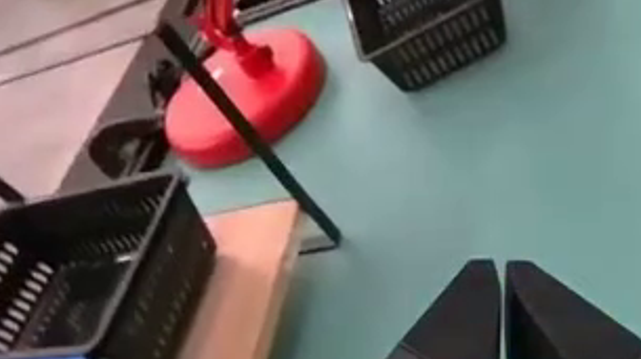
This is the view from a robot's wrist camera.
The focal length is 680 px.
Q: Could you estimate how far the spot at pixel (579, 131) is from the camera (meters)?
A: 0.391 meters
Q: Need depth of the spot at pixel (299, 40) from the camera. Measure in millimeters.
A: 579 millimeters
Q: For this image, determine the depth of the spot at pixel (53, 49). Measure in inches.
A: 133.8 inches
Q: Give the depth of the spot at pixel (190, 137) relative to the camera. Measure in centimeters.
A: 56.6 centimeters
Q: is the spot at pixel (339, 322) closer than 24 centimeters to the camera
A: no
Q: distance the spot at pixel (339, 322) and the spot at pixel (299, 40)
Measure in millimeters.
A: 270 millimeters
